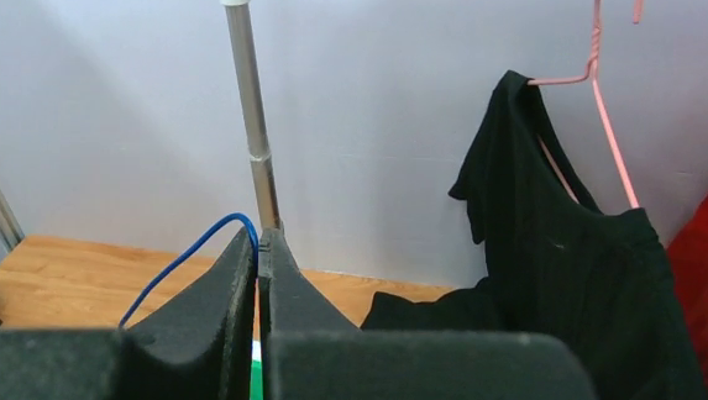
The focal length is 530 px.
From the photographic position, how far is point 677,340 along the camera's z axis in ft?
1.050

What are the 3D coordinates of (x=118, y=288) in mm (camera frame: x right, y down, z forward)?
(-406, 153, 877)

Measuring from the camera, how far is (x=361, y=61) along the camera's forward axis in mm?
650

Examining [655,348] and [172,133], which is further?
[172,133]

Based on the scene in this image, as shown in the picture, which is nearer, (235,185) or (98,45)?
(98,45)

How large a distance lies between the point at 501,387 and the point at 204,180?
82.7 cm

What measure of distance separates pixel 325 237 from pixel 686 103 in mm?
490

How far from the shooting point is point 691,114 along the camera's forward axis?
61.6cm

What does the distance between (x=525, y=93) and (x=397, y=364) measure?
510 mm

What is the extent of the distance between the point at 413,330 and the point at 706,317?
1.140ft

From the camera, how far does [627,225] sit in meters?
0.354

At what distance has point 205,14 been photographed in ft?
2.116

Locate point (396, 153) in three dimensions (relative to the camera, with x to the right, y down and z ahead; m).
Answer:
(0.053, -0.063, 0.723)

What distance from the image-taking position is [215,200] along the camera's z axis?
843mm

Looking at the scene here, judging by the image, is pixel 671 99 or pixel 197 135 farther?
pixel 197 135

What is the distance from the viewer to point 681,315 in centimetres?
32.4

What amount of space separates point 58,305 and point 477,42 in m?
0.766

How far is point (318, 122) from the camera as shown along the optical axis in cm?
71.6

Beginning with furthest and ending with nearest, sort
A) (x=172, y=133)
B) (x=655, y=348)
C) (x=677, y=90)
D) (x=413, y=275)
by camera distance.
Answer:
(x=413, y=275) > (x=172, y=133) > (x=677, y=90) > (x=655, y=348)

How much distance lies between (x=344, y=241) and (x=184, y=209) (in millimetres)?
274

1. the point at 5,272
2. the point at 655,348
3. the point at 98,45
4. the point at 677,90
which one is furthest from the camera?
the point at 5,272

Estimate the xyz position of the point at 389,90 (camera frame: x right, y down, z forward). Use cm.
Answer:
(4.2, -13.7, 66.7)

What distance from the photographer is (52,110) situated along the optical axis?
0.792 meters
